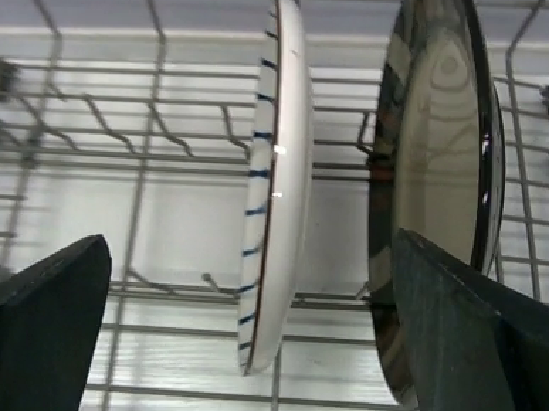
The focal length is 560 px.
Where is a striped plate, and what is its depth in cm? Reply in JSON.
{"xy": [274, 183], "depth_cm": 21.0}
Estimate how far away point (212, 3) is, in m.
0.427
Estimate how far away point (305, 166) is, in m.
0.216
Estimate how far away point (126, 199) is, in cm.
42.9
